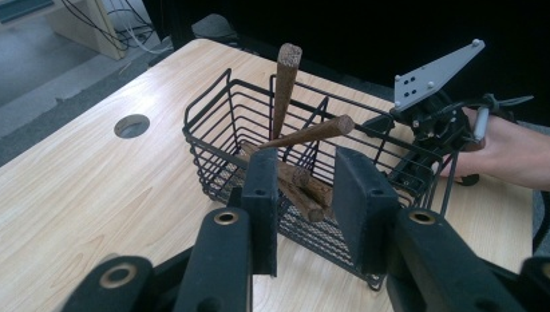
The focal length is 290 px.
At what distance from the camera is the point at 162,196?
0.350 meters

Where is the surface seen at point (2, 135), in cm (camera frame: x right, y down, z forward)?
(-114.2, -8.4, 121.0)

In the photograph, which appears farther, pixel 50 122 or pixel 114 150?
pixel 50 122

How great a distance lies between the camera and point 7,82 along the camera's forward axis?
4.742 feet

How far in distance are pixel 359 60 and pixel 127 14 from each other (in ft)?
5.041

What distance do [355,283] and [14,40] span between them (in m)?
2.289

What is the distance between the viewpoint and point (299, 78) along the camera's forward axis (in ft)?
1.662

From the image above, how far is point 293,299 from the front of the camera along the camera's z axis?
279mm

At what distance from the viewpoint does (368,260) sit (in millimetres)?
78

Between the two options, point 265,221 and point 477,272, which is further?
point 265,221

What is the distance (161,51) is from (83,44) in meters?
0.476

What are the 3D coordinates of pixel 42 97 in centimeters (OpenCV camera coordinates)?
(-111.0, -28.1, 137.5)

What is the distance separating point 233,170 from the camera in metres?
0.358

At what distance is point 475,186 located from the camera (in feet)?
1.199

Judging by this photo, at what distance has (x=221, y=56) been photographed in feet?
1.783

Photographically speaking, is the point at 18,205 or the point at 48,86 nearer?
the point at 18,205

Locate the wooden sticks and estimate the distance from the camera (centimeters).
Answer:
[300, 189], 15.1 centimeters

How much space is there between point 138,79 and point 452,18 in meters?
0.989
